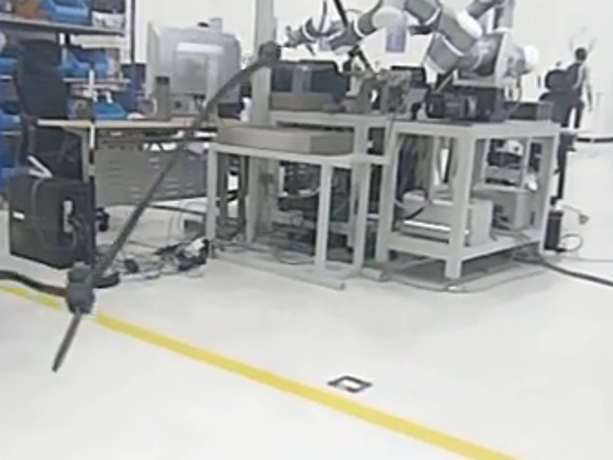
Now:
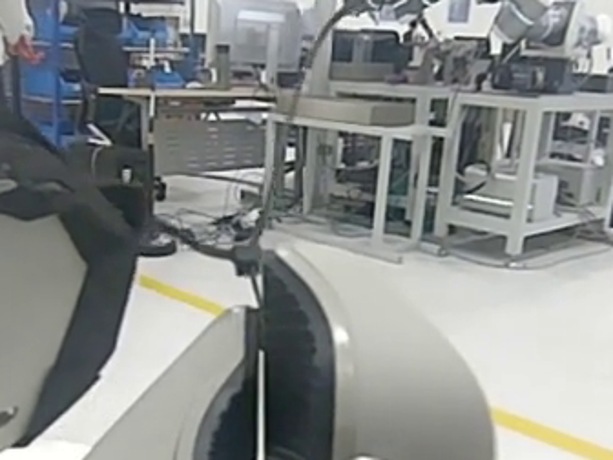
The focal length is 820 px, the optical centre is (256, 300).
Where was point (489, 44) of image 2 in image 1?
[424, 74]
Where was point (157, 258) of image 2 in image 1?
[103, 290]
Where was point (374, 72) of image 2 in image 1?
[314, 101]
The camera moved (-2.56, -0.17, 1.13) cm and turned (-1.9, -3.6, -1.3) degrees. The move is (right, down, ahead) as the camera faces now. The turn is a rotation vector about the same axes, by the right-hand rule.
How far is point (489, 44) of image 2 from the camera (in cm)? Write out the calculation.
Match in image 1: (424, 74)
Lens distortion: small
Corrected for the turn = (424, 74) rotated by (1.9, 3.6, 1.3) degrees = (486, 45)
Disparity in x = 486 - 489 = -3 px, too small to triangulate
Depth ~ 428.3 cm
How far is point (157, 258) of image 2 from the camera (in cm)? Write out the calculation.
Match in image 1: (103, 290)
Lens distortion: small
Corrected for the turn = (103, 290) rotated by (1.9, 3.6, 1.3) degrees = (156, 260)
Disparity in y = 260 - 258 = 2 px, too small to triangulate
Depth ~ 395.4 cm
